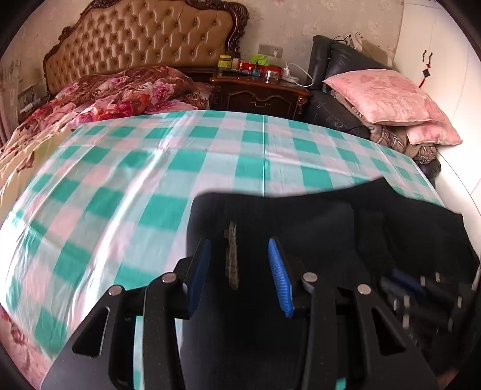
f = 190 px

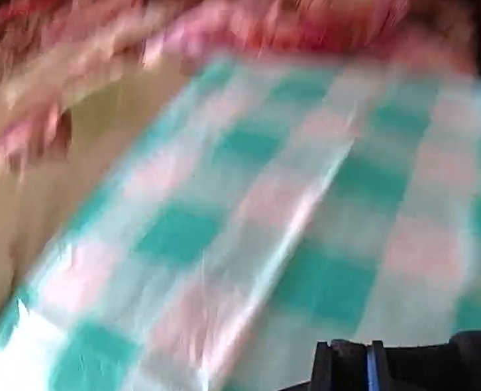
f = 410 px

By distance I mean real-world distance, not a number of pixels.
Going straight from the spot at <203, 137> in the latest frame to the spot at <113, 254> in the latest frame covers 14.4 centimetres.
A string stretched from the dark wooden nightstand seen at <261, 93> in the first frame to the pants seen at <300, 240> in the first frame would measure 96.8 centimetres.
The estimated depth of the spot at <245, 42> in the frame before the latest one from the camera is 99.4 centimetres.
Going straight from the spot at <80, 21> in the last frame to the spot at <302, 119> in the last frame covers 74.3 centimetres.
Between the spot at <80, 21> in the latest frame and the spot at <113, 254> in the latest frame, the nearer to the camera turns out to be the spot at <113, 254> in the latest frame.
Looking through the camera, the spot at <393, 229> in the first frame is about 20.8 centimetres away.
